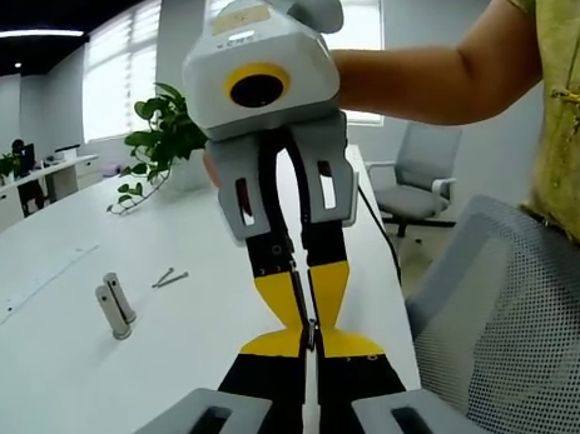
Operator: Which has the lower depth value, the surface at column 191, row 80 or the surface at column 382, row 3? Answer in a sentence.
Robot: For the surface at column 191, row 80 versus the surface at column 382, row 3, closer to the camera is the surface at column 191, row 80.
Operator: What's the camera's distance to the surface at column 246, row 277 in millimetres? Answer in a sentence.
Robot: Looking through the camera, the surface at column 246, row 277 is about 368 millimeters away.
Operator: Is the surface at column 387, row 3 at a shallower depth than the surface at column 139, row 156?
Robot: no
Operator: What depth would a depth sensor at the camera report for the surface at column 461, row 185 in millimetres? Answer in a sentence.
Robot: The surface at column 461, row 185 lies at roughly 1998 millimeters from the camera.
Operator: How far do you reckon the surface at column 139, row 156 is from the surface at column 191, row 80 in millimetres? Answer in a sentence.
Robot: A straight line from the surface at column 139, row 156 to the surface at column 191, row 80 would be 698 millimeters long.
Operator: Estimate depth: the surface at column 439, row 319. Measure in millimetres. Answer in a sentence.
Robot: From where the picture was taken, the surface at column 439, row 319 is about 245 millimeters away.
